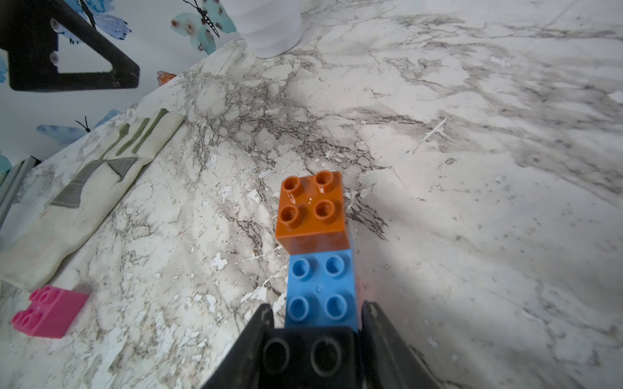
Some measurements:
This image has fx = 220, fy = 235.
Between the oblong blue brick seen at <320, 286> and the glossy four-studded orange brick seen at <311, 208>, which lies closer to the gripper fingers? Closest is the oblong blue brick.
What's the distance from the claw tips to the black brick seen at <310, 354> (metres)? Round it. The fingertips are 0.03 m from the black brick seen at <310, 354>.
